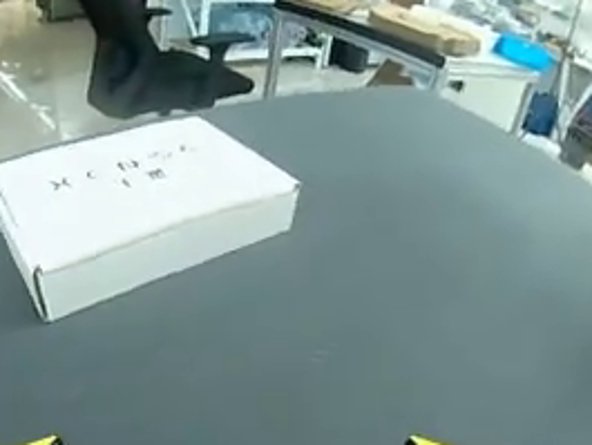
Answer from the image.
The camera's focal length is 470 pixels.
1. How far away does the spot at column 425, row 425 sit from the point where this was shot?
24.2 cm
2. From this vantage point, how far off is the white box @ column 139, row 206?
30.3 cm
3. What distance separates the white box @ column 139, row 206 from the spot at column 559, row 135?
423.2 cm
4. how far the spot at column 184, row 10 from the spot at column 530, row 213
286.5 cm
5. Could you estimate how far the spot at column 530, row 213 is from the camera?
50.2 cm
